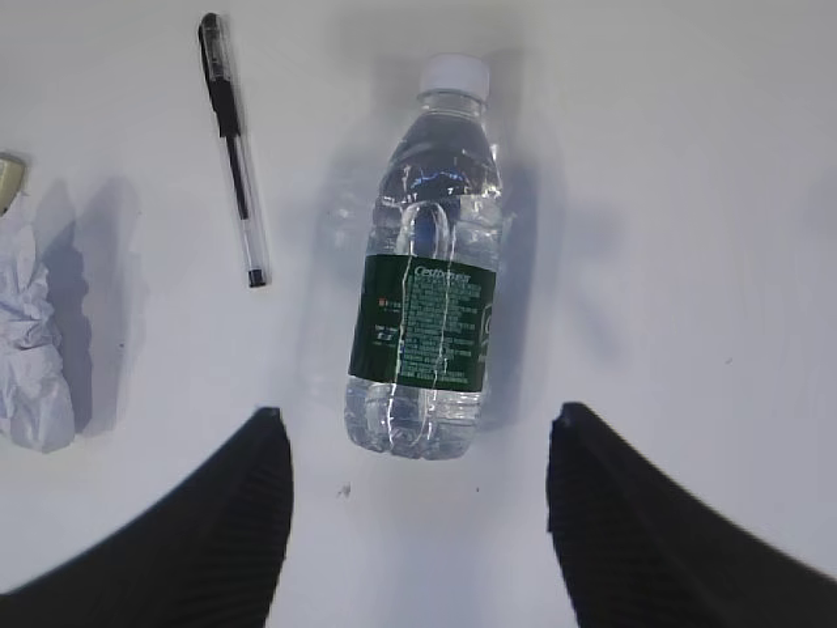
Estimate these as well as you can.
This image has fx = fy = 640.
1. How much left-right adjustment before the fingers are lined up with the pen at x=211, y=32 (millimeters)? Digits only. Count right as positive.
-104
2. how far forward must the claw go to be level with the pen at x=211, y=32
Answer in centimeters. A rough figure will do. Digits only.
28
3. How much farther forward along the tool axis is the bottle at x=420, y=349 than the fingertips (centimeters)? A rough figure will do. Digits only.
13
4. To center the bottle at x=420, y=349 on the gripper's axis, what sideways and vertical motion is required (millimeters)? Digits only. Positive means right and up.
4, -58
